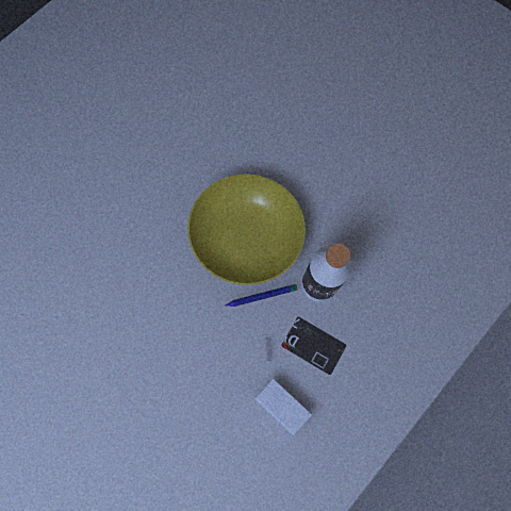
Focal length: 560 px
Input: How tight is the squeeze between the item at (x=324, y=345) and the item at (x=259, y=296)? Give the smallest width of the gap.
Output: 40 millimeters
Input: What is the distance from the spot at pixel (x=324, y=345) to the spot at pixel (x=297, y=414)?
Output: 117 millimeters
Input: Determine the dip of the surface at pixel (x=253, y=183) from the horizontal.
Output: 54°
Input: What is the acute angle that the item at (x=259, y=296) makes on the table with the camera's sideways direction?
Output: 16°
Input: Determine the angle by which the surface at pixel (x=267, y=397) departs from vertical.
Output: 89°
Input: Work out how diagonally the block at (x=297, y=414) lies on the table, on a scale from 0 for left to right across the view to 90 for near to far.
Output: 42°
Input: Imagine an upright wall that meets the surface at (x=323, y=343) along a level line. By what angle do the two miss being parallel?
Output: 90°
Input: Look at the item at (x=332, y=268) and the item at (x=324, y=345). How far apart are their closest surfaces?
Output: 34 millimeters
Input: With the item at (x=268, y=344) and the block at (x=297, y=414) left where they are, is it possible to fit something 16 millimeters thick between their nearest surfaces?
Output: Yes
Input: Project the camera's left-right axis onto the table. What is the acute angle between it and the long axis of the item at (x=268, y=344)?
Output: 87°
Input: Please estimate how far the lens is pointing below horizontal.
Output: 73°
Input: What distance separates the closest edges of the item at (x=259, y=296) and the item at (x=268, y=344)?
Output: 58 millimeters
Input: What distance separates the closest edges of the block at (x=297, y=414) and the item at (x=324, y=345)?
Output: 51 millimeters
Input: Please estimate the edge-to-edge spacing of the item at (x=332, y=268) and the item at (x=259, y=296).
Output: 9 millimeters
